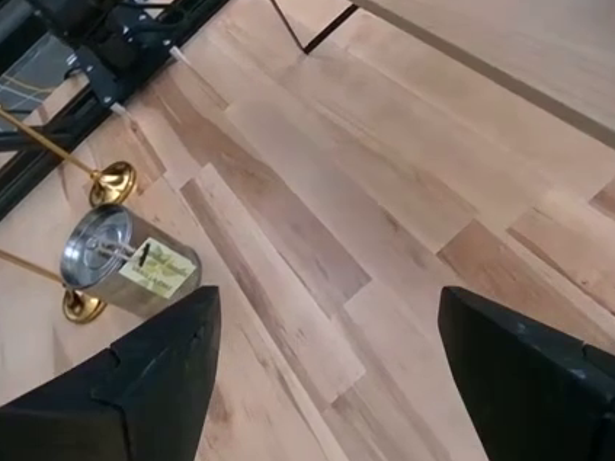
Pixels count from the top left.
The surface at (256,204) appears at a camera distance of 44cm.
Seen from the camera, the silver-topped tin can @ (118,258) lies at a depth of 35cm.
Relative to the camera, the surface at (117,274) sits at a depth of 35cm.
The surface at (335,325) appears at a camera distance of 35cm.
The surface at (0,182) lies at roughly 66cm from the camera.
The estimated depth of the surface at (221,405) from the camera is 36cm.
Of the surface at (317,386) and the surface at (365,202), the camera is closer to the surface at (317,386).
